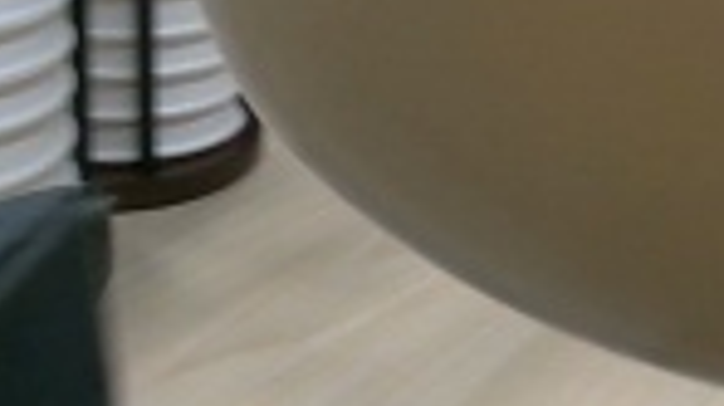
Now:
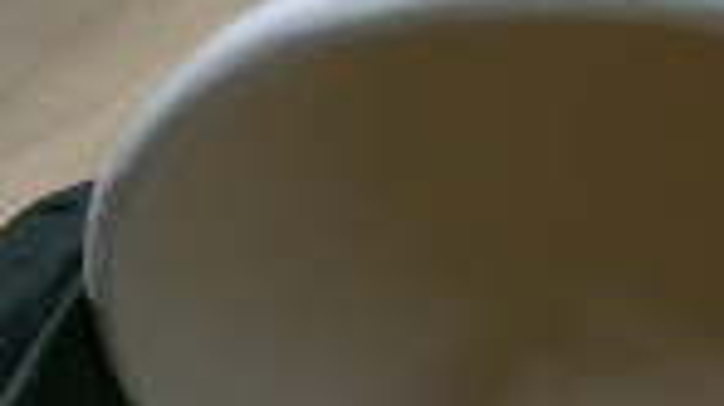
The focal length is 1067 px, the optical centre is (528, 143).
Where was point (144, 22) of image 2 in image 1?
[356, 266]
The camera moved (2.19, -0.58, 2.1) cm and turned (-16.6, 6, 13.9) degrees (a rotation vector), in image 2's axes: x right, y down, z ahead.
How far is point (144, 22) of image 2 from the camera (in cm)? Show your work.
Match in image 1: (356, 266)
Lens distortion: small
With the camera's turn undone = (356, 266) rotated by (16.6, -6, -13.9) degrees = (236, 10)
Disparity in x = 236 − 144 = 92 px
Pixels from centre = 236 − 528 = -292 px
Depth = (focal length × move right − pixels from centre × move ahead) ÷ disparity = (1067 × 2.19 − (-292) × 2.1) ÷ 92 = (2336.73 − (-613.2)) ÷ 92 = 2949.93 ÷ 92 = 32.1 cm
